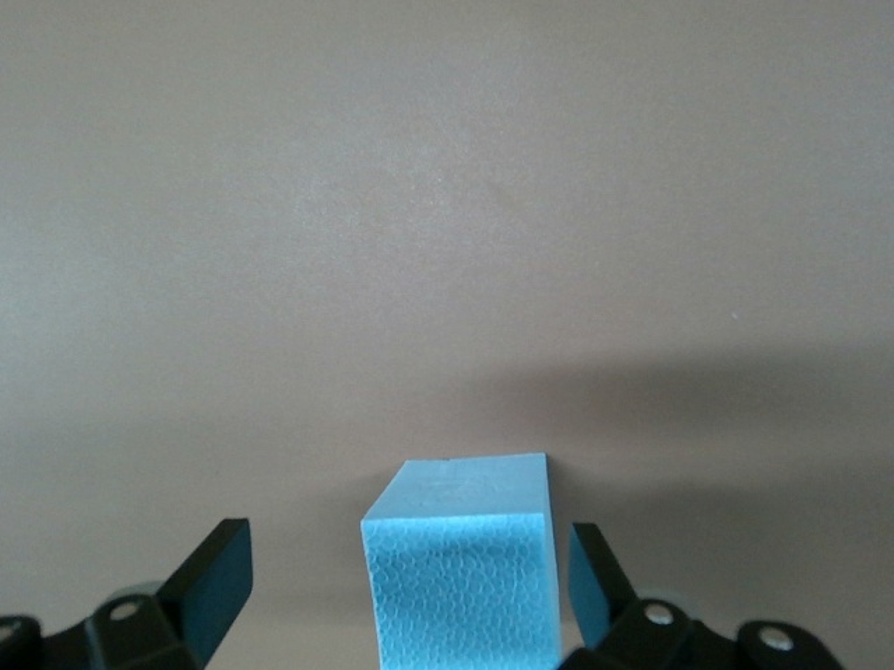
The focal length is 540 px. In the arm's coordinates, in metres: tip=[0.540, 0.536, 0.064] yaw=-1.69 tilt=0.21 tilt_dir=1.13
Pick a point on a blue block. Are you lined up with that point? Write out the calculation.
Blue block: pixel (461, 566)
Going straight down, the gripper lands at: (414, 533)
Error right in the picture ≈ 0.014 m
Error up in the picture ≈ -0.008 m
Picture right, in the arm's axes = (cos(yaw), sin(yaw)) = (cos(-1.69), sin(-1.69)) = (-0.119, -0.993)
Picture up, in the arm's axes = (-sin(yaw), cos(yaw)) = (0.993, -0.119)
Move = error right · picture right + error up · picture up = 0.014 · (-0.119, -0.993) + (-0.008) · (0.993, -0.119) = (-0.010, -0.013) m
New position = tip + move = (0.540, 0.536) + (-0.010, -0.013) = (0.530, 0.523) m
Length of the move = √((-0.010)² + (-0.013)²) = 0.016 m
Lined up (within 0.02 m)? 0.016 < 0.02, so yes
